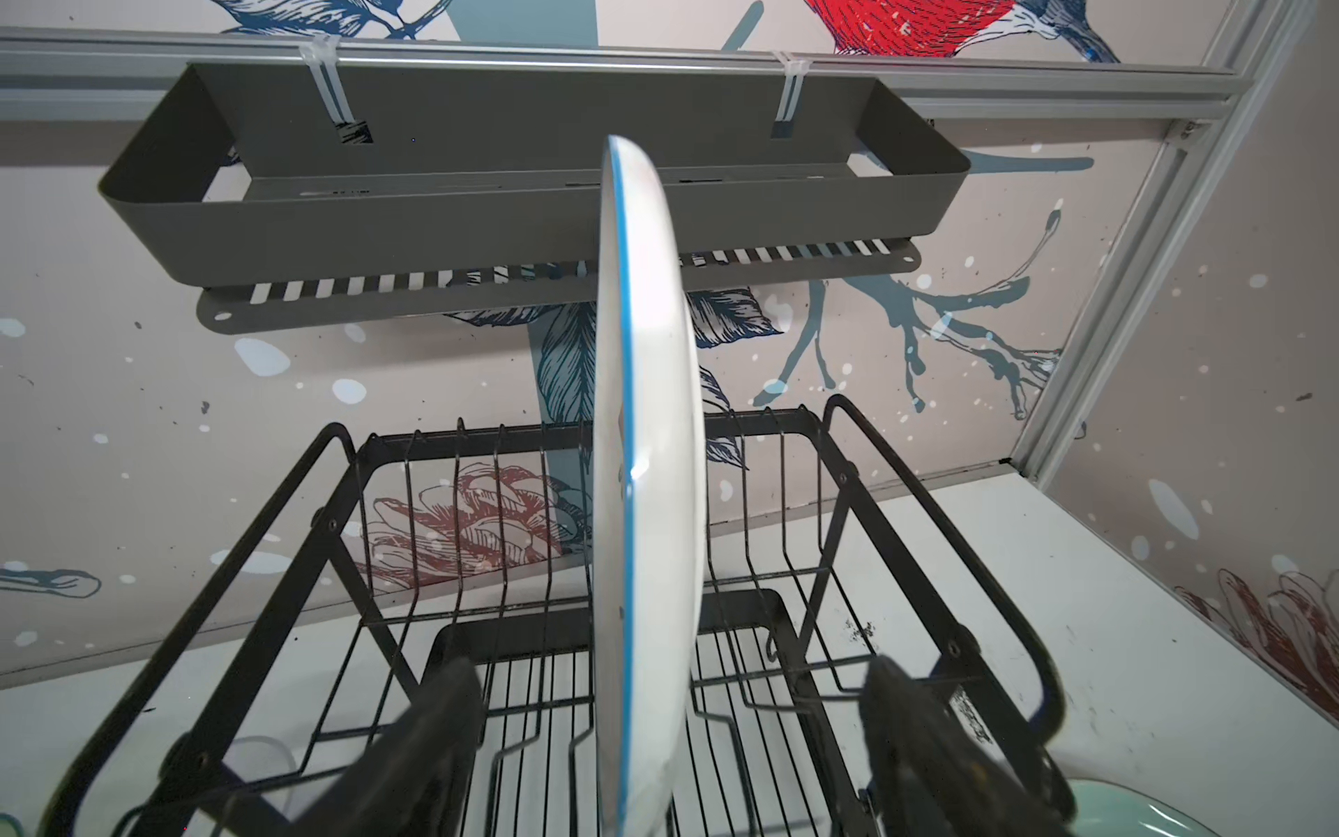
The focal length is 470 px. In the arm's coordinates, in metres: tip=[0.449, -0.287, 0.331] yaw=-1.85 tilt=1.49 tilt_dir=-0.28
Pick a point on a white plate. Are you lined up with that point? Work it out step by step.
White plate: pixel (648, 466)
Where the gripper would land if lowered vertically: (662, 680)
Error right in the image ≈ -0.003 m
Error up in the image ≈ 0.006 m
Image right, in the arm's axes = (cos(yaw), sin(yaw)) = (cos(-1.85), sin(-1.85)) = (-0.276, -0.961)
Image up, in the arm's axes = (-sin(yaw), cos(yaw)) = (0.961, -0.276)
Move = error right × image right + error up × image up = -0.003 × (-0.276, -0.961) + 0.006 × (0.961, -0.276) = (0.007, 0.001) m
Target = tip + move = (0.449, -0.287) + (0.007, 0.001) = (0.456, -0.286) m
Length of the move = √(0.007² + 0.001²) = 0.007 m
Lined up (within 0.02 m)? 0.007 < 0.02, so yes
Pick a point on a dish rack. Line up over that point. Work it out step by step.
Dish rack: pixel (783, 623)
Where the gripper would land if lowered vertically: (662, 680)
Error right in the image ≈ 0.107 m
Error up in the image ≈ 0.190 m
Image right, in the arm's axes = (cos(yaw), sin(yaw)) = (cos(-1.85), sin(-1.85)) = (-0.276, -0.961)
Image up, in the arm's axes = (-sin(yaw), cos(yaw)) = (0.961, -0.276)
Move = error right × image right + error up × image up = 0.107 × (-0.276, -0.961) + 0.190 × (0.961, -0.276) = (0.153, -0.155) m
Target = tip + move = (0.449, -0.287) + (0.153, -0.155) = (0.602, -0.442) m
Length of the move = √(0.153² + (-0.155)²) = 0.218 m
Already lined up (within 0.02 m)? 0.218 ≥ 0.02, so no
